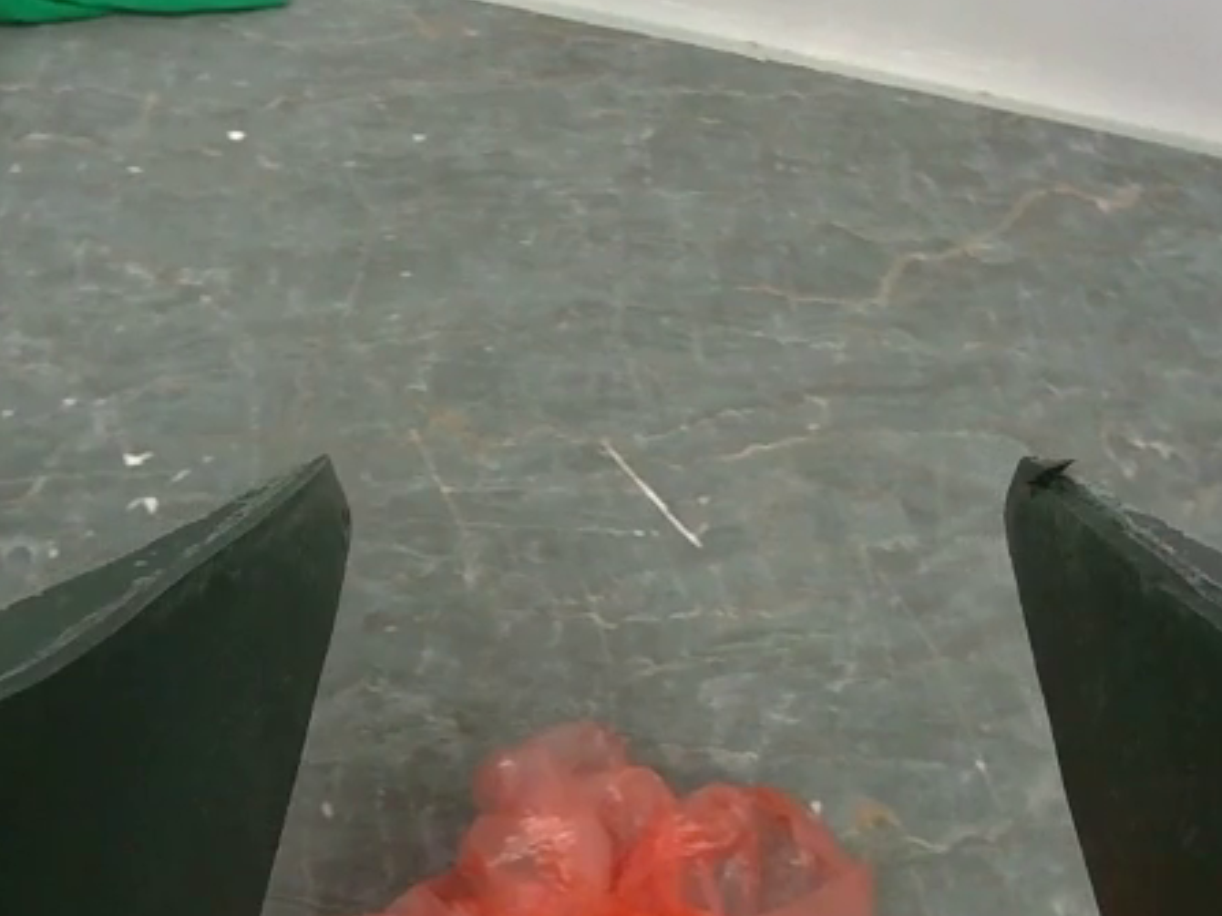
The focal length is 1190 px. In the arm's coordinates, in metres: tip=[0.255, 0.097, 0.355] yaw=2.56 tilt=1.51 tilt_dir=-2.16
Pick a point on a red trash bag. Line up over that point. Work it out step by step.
Red trash bag: pixel (630, 895)
Where the gripper would land: (593, 898)
Error right in the picture: about 0.012 m
Error up in the picture: about 0.004 m
Picture right, in the arm's axes = (cos(yaw), sin(yaw)) = (cos(2.56), sin(2.56)) = (-0.836, 0.549)
Picture up, in the arm's axes = (-sin(yaw), cos(yaw)) = (-0.549, -0.836)
Move = error right * picture right + error up * picture up = 0.012 * (-0.836, 0.549) + 0.004 * (-0.549, -0.836) = (-0.012, 0.003) m
Goal = tip + move = (0.255, 0.097) + (-0.012, 0.003) = (0.243, 0.100) m
Distance to move = sqrt((-0.012)^2 + 0.003^2) = 0.012 m
Lined up before moving (within 0.02 m)? 0.012 < 0.02, so yes
